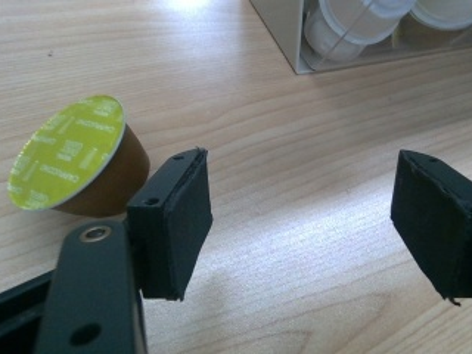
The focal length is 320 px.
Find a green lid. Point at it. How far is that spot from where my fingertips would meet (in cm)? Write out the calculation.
Where the fingertips would meet: pixel (295, 163), depth ≈ 10.8 cm
Green lid: pixel (73, 158), depth ≈ 12.1 cm
Ahead = object depth - fingertip depth = 12.1 - 10.8 = 1.3 cm
Right of the fingertips ≈ -8.4 cm
Down from the fingertips ≈ -0.2 cm
Total distance = √(ahead² + right² + down²) = √(1.3² + (-8.4)² + (-0.2)²) = 8.5 cm
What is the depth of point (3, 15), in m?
0.216
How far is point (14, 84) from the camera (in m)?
0.183
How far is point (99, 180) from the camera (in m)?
0.119
